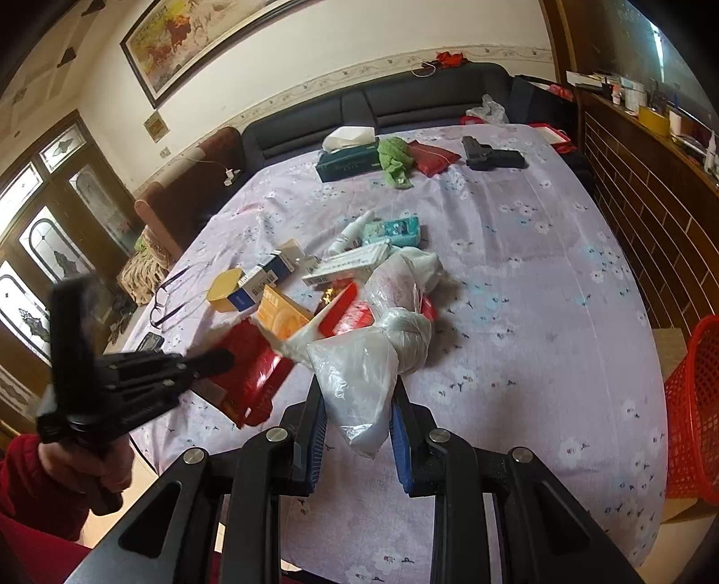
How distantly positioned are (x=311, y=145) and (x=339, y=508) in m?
1.769

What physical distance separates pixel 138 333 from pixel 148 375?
1.538ft

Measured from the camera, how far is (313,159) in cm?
72.3

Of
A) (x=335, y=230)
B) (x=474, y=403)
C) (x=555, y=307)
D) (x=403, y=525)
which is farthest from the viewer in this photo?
(x=335, y=230)

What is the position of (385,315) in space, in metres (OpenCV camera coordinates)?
(0.012, 0.011, 0.130)

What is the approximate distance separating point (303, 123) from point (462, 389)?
69.17 inches

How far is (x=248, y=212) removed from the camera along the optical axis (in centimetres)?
62.5

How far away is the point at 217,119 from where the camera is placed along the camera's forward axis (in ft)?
5.734

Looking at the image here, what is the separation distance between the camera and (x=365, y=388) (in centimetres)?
10.1

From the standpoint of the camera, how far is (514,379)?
20.5 cm

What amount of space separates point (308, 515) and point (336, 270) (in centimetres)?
25.7

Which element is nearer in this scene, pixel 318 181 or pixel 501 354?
pixel 501 354

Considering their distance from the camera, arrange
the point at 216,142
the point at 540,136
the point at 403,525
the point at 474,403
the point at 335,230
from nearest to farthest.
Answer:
the point at 403,525 → the point at 474,403 → the point at 335,230 → the point at 540,136 → the point at 216,142

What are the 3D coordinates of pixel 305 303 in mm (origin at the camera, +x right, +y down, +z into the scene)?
(-69, 14, 350)

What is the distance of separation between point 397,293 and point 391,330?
0.022 meters

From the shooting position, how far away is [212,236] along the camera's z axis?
61.9 centimetres

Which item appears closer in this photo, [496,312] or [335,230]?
[496,312]

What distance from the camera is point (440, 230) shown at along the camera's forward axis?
0.360 m

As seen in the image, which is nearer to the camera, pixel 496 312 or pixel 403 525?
pixel 403 525

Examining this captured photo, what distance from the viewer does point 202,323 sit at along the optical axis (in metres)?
0.381

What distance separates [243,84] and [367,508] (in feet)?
7.754

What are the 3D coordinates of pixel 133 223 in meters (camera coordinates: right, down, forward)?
(-2.915, -0.948, 2.618)

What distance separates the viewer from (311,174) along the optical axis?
2.117ft
